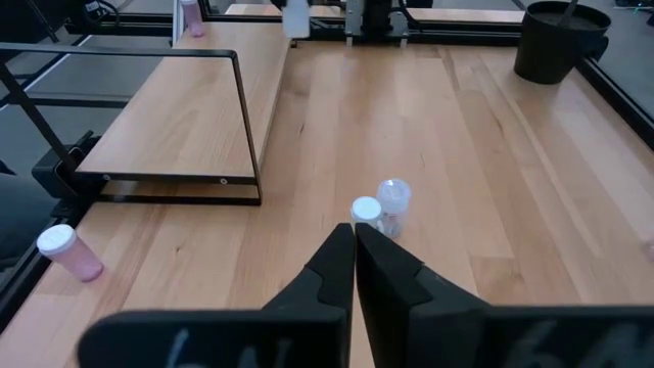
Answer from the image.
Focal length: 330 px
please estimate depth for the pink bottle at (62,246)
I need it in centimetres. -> approx. 27.8 centimetres
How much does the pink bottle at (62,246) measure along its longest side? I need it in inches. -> approx. 2.5 inches
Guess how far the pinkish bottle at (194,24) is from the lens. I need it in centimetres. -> approx. 58.7 centimetres
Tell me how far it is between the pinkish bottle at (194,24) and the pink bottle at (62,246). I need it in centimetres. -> approx. 45.9 centimetres
